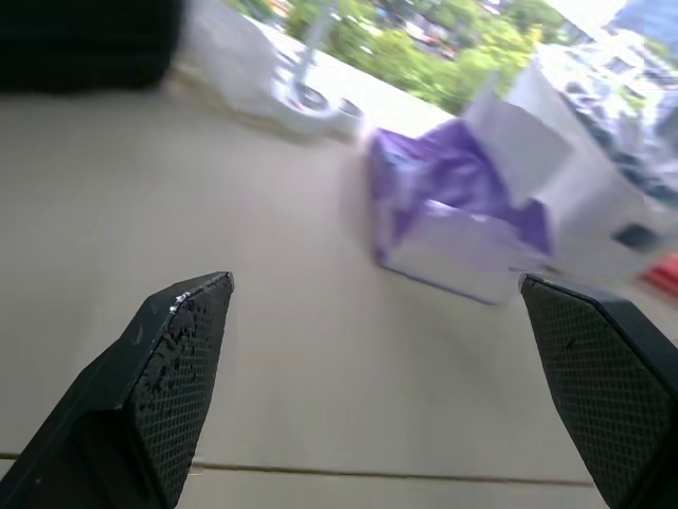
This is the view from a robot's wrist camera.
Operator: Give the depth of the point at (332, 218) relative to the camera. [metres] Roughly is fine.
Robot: 0.28 m
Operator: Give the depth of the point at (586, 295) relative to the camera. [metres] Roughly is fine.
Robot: 0.08 m
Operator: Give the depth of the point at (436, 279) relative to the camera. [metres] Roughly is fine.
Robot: 0.27 m
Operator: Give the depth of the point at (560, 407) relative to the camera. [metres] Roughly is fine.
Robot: 0.08 m
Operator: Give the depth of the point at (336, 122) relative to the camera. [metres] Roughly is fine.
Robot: 0.36 m
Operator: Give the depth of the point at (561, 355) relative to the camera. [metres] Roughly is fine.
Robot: 0.08 m
